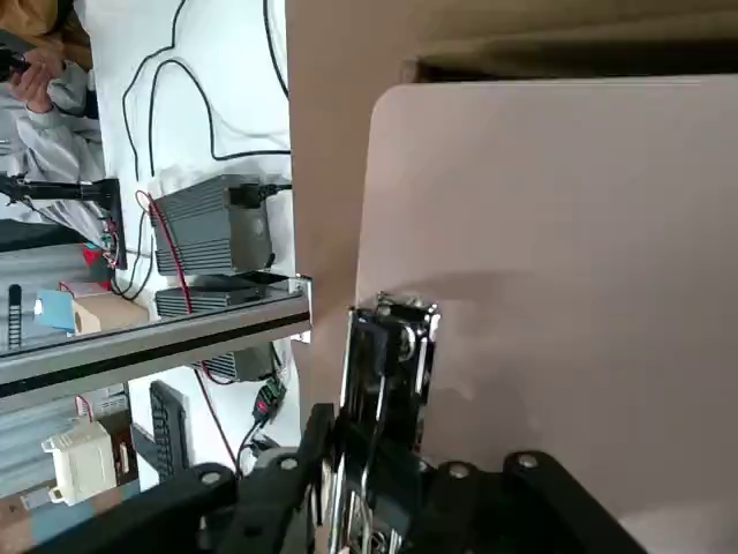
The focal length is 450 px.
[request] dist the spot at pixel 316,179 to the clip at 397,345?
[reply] Around 40 centimeters, point to point.
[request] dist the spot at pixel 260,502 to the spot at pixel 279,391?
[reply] Around 55 centimeters, point to point.
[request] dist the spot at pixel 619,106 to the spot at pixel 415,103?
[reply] Around 5 centimeters, point to point.
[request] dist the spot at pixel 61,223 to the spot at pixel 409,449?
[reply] Around 179 centimeters, point to point.
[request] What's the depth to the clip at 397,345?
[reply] 12 centimeters or so.
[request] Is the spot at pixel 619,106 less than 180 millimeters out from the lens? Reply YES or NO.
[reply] YES.
